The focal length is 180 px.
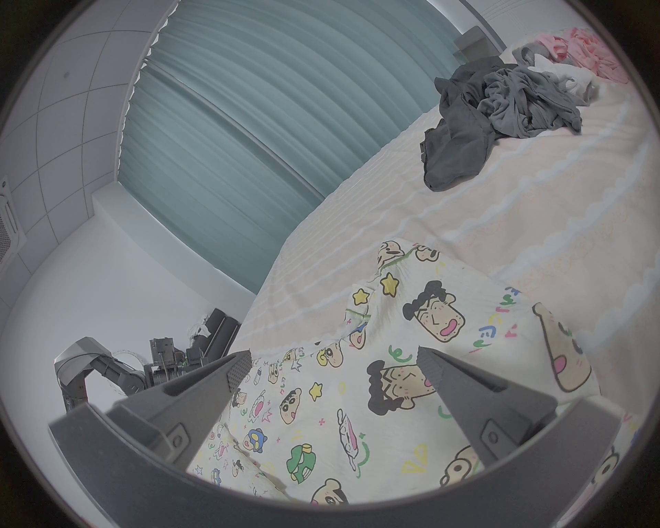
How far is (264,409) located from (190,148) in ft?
6.501

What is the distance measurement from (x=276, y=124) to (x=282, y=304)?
1.306m

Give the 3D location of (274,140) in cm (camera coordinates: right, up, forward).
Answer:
(-41.7, 93.2, 115.0)

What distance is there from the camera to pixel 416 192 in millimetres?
297

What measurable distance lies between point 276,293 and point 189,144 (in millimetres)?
1704

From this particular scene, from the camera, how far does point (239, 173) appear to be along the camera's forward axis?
4.396 ft

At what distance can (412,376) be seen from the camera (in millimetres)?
117

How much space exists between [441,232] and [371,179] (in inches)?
19.07

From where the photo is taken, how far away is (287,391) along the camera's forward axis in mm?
222

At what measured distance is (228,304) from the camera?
2031 millimetres

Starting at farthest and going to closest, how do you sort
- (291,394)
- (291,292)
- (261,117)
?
(261,117)
(291,292)
(291,394)

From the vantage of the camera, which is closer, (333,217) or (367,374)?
(367,374)

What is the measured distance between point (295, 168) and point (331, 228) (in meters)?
0.979

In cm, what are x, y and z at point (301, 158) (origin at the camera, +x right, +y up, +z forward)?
(-21.3, 80.1, 123.1)

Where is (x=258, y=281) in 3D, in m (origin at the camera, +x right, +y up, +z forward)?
(-0.912, -0.217, 2.193)

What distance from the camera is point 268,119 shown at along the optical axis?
104.5 centimetres

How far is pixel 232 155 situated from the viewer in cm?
123.1

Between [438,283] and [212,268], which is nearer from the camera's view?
[438,283]

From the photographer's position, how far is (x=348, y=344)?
7.69 inches

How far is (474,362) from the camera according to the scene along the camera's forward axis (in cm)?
8.9

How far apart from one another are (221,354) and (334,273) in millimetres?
2019

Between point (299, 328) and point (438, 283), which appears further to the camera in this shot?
point (299, 328)

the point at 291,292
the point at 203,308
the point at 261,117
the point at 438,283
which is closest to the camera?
the point at 438,283
